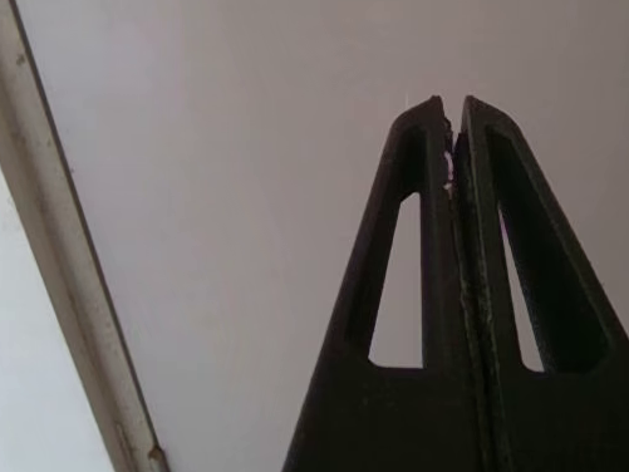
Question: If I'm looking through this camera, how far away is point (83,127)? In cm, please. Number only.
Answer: 61.8

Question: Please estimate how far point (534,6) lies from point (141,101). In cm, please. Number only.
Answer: 29.0

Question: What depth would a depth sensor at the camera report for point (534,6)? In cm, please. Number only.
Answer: 55.3

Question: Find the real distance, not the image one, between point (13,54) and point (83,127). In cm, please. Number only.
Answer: 7.1

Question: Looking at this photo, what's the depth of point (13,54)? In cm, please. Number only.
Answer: 58.3

